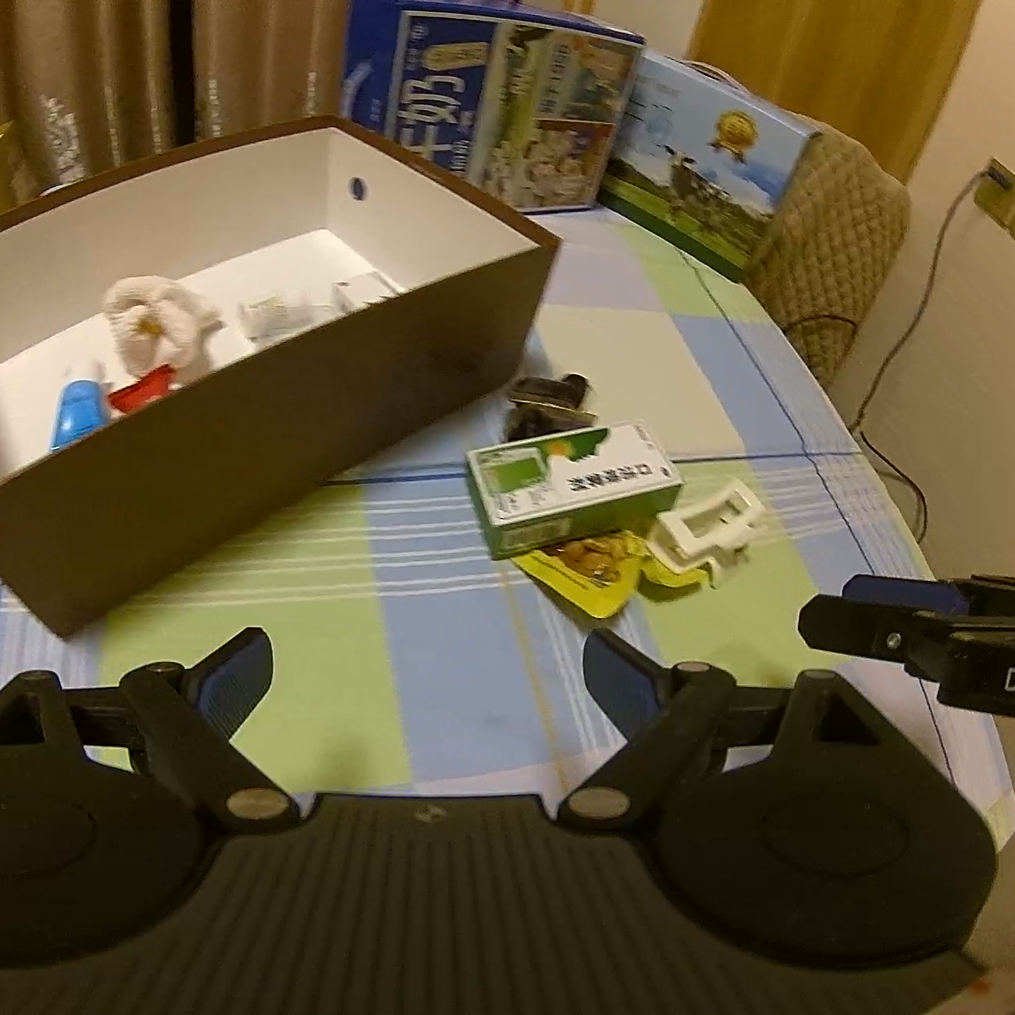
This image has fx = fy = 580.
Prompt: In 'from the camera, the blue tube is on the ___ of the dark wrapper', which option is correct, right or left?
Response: left

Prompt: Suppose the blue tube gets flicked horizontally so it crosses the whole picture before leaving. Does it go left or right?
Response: right

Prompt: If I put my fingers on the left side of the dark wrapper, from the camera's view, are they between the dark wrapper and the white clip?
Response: no

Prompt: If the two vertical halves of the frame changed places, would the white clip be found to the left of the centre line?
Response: yes

